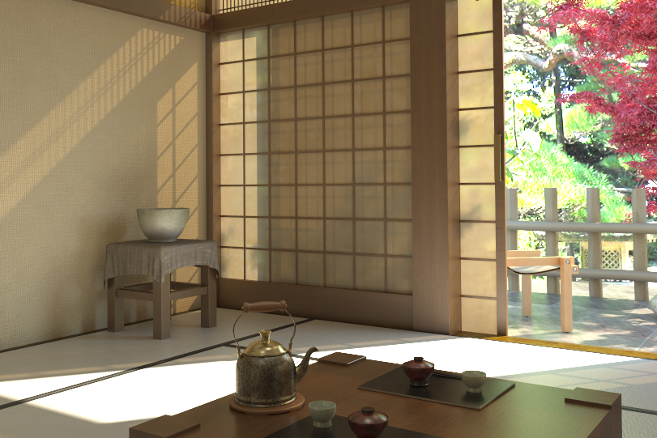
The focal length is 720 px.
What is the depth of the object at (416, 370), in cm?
225.2
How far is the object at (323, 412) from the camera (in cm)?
188.3
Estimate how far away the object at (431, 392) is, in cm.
224.7
